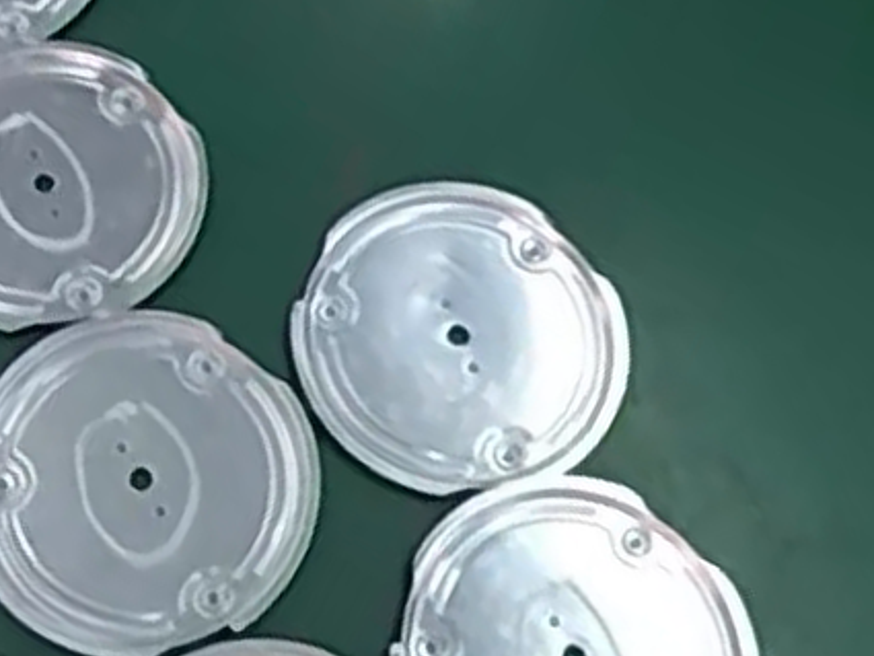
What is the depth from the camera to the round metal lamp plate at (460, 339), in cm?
46.6
